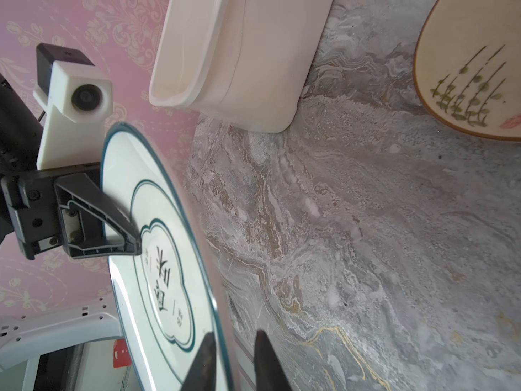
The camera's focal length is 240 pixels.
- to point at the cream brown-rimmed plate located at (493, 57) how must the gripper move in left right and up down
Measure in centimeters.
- 22.2 centimeters right, then 10.5 centimeters up
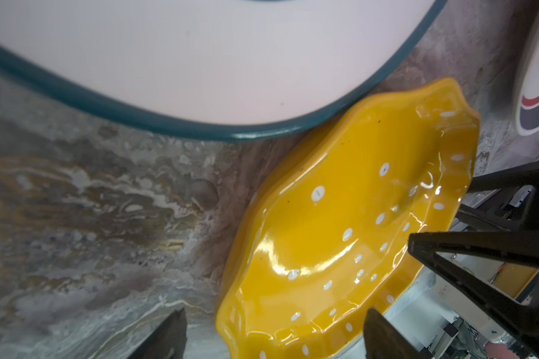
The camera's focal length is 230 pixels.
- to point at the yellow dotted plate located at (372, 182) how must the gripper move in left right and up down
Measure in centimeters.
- 5.6 centimeters right, then 3.2 centimeters up
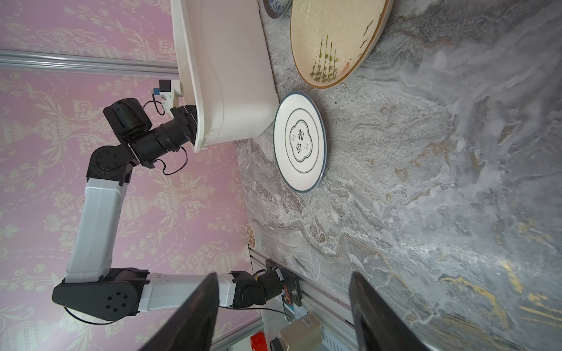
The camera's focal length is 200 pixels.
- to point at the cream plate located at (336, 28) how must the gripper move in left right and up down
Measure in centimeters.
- 7.5 centimeters right, then 13.3 centimeters up
